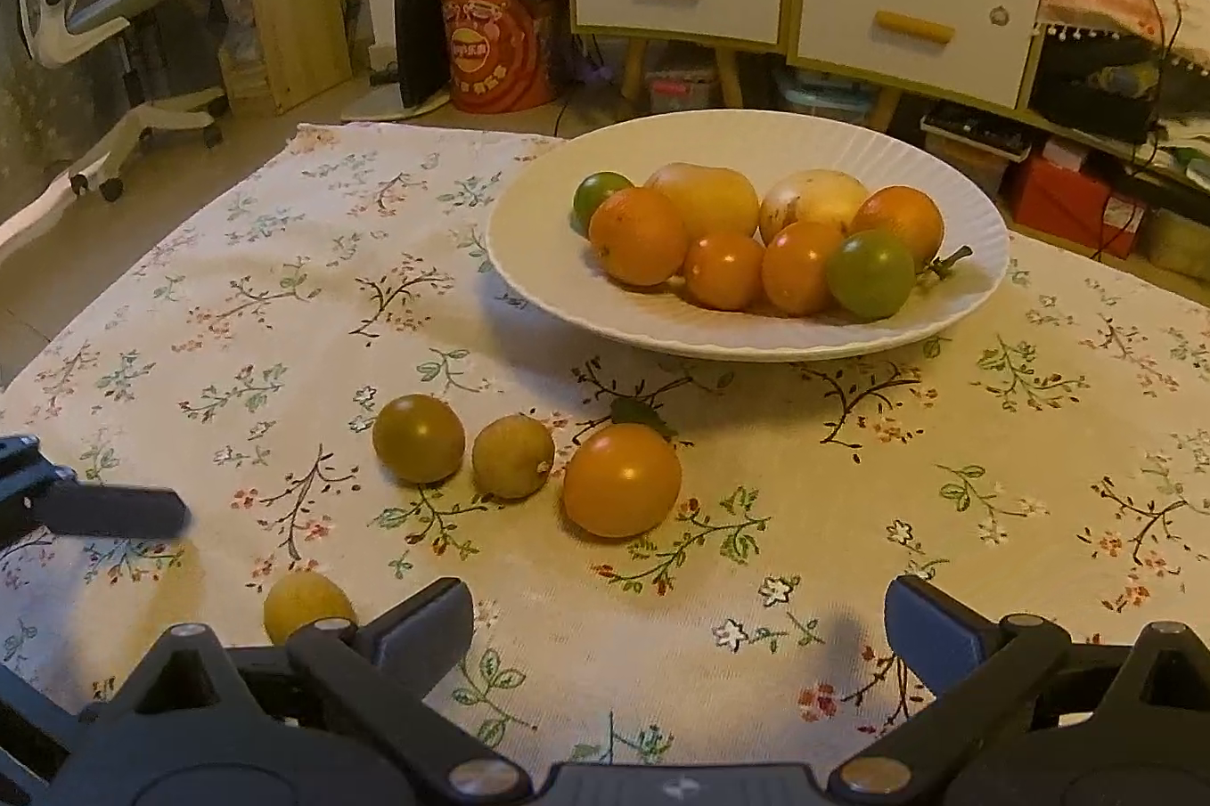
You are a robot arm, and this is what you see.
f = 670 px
> How wide does the hand have to open to take the small tan fruit near (512, 455) (cm)?
2.6
> open gripper how much for the orange fruit near (620, 479) (cm)?
3.3
> Which is at a greater distance from the camera, the red bag or the small tan fruit near (512, 455)?
red bag
> Who's farther from the camera here, the floral tablecloth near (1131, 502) or the white plate?
white plate
> Estimate depth: the olive-green fruit near (418, 437). Answer in cm.
19.6
